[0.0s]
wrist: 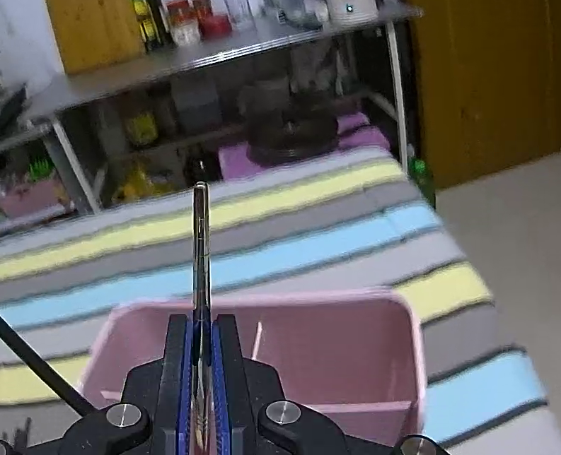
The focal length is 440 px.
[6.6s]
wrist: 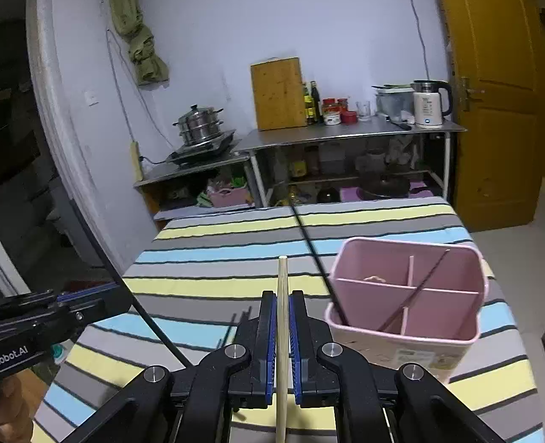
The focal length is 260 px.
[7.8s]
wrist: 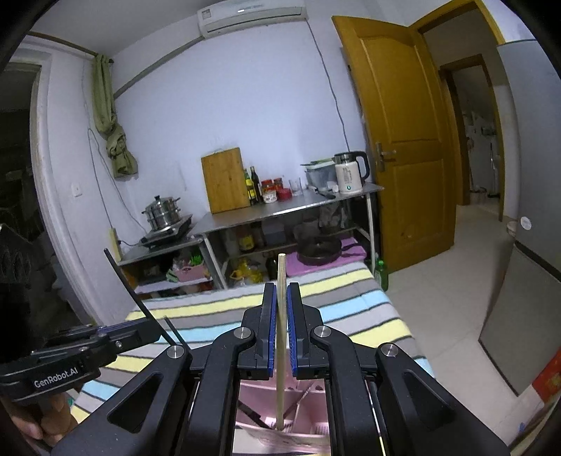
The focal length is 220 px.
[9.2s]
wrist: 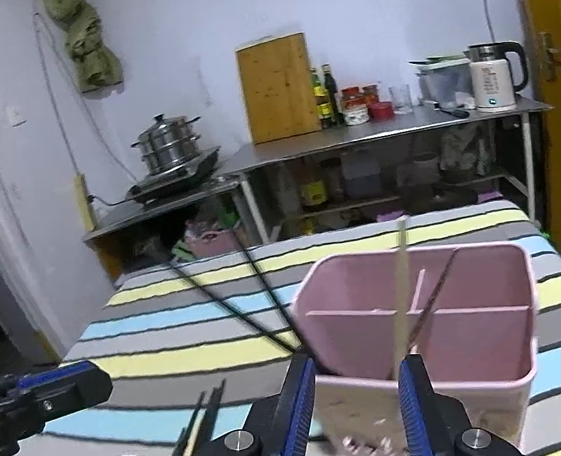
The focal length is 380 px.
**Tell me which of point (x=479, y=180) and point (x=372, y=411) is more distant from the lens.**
Point (x=479, y=180), it's more distant.

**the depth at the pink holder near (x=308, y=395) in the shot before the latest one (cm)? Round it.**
The depth is 17cm.

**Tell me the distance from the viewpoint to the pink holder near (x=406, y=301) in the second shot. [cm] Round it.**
21cm.

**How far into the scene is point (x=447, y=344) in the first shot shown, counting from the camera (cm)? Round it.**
The camera is 31cm from point (x=447, y=344) in the first shot shown.

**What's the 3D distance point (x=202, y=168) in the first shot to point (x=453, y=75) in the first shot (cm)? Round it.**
About 97cm apart.

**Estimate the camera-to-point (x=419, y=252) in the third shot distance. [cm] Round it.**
147cm from the camera.

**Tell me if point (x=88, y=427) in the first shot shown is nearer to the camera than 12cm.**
yes

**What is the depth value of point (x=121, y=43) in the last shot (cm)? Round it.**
Looks like 160cm.

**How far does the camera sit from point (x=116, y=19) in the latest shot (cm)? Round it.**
Somewhere near 155cm.

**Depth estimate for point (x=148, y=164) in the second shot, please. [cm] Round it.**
Estimated at 151cm.

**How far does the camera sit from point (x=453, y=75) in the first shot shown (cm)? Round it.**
Around 134cm.

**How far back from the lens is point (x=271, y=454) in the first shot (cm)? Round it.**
It's about 7cm away.

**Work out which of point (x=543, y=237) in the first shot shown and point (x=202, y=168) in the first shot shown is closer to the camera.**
Point (x=543, y=237) in the first shot shown is in front.

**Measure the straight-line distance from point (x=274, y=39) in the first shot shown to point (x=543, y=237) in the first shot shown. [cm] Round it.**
I'd say 109cm.

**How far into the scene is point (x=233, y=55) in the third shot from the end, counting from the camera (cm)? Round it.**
The camera is 139cm from point (x=233, y=55) in the third shot from the end.

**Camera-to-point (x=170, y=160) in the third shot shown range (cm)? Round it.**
The depth is 146cm.

